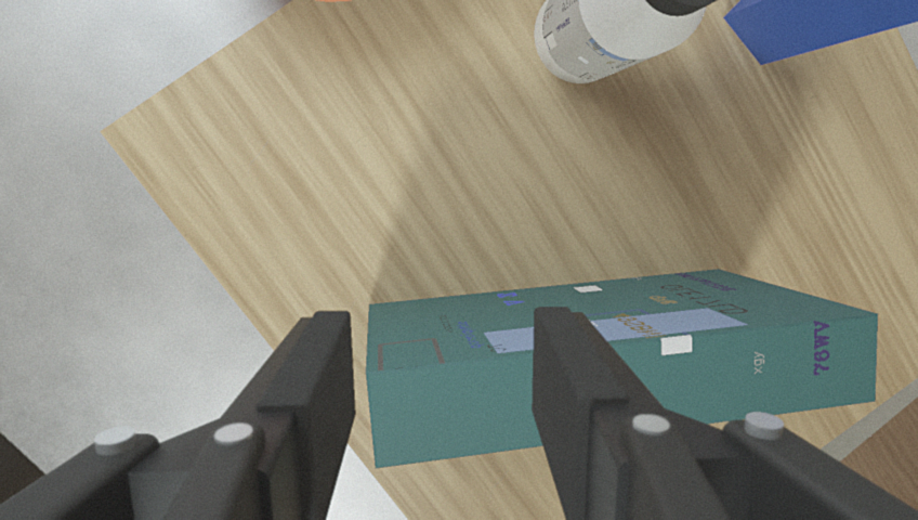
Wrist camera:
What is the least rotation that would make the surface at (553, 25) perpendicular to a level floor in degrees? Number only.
0
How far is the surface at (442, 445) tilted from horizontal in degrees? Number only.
0
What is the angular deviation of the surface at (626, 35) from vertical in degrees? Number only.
25
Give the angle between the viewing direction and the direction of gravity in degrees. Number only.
11
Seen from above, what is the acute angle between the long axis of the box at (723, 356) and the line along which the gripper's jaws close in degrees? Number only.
4
